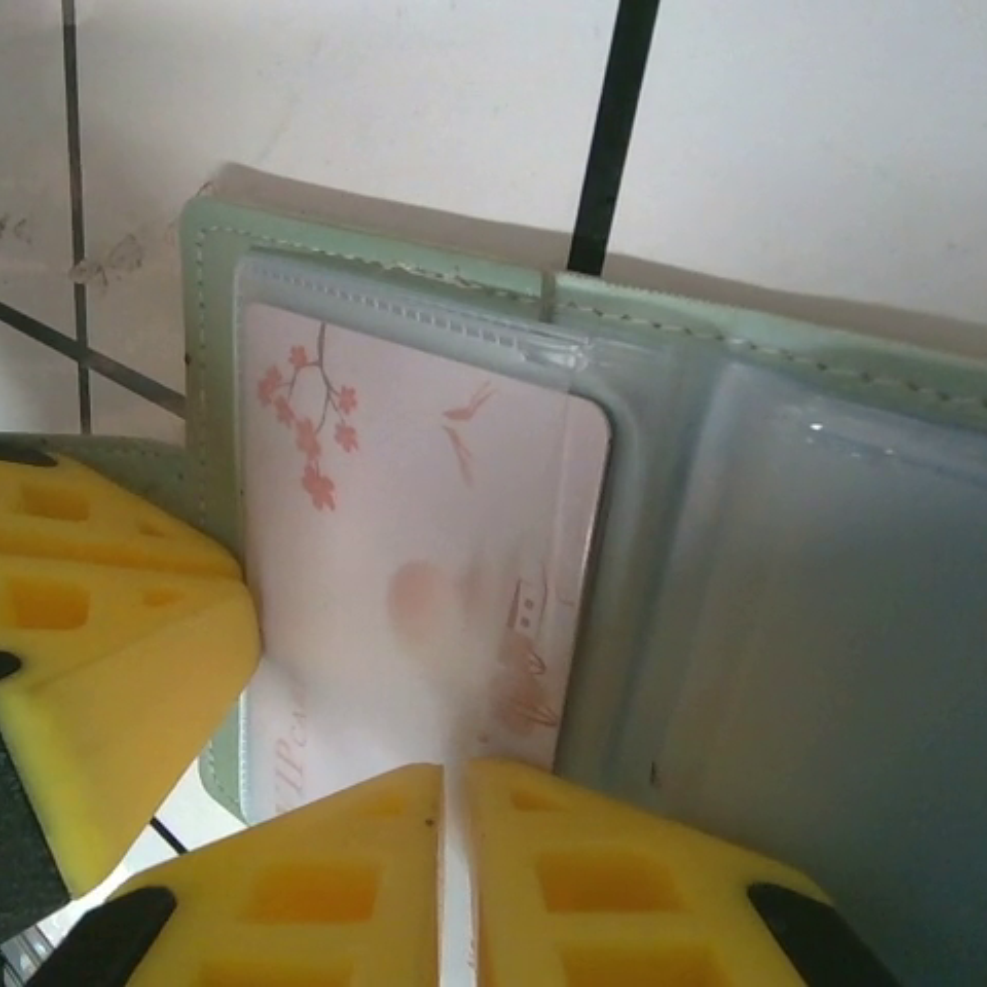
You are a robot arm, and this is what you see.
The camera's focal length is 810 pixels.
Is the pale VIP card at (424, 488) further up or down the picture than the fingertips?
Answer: up
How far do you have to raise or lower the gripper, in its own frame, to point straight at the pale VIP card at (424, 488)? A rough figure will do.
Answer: up 3 centimeters
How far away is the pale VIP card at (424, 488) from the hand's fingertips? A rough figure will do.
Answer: roughly 4 centimeters
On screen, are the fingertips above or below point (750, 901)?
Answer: above
